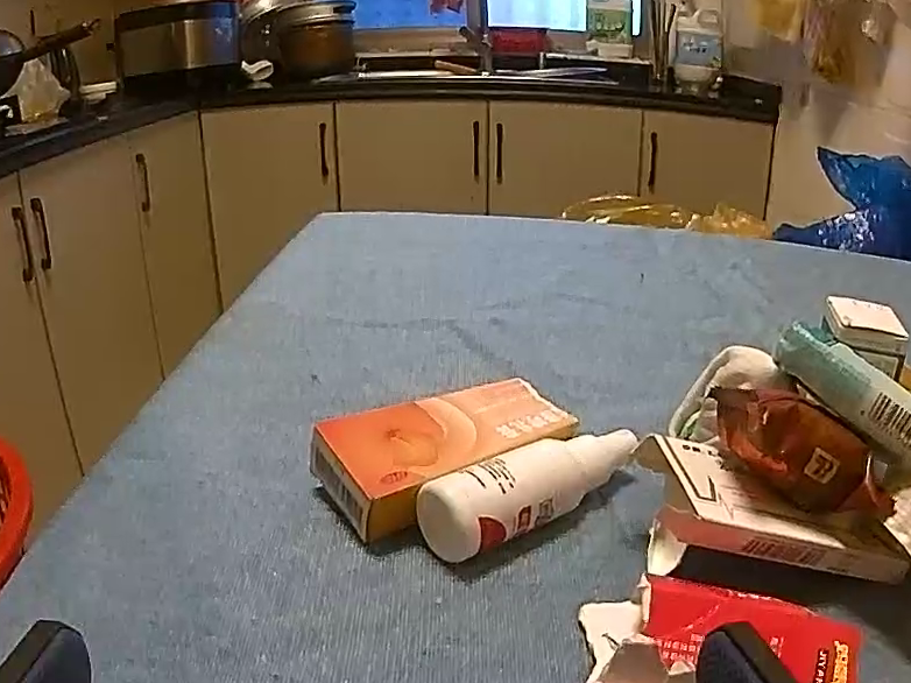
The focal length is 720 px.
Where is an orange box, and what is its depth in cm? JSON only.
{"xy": [442, 449], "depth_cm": 27.3}
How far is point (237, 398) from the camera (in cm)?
35.8
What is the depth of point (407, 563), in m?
0.252
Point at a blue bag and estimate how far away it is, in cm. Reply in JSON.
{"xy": [884, 216], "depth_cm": 78.9}
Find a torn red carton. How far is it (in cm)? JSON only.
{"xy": [796, 636], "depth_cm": 19.1}
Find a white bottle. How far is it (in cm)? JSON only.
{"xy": [517, 495], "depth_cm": 24.9}
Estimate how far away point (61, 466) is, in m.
1.234
